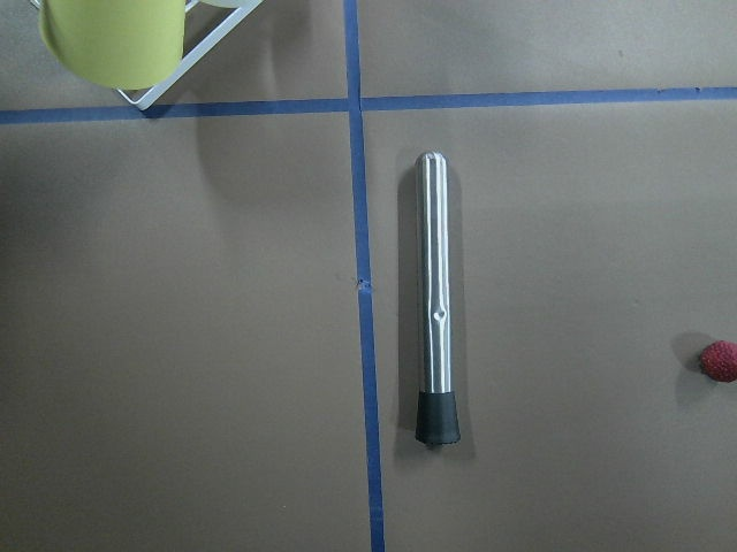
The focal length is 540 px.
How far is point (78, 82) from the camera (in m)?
0.38
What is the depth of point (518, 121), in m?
0.40
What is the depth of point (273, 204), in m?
0.39
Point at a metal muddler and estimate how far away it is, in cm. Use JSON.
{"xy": [435, 405], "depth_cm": 37.5}
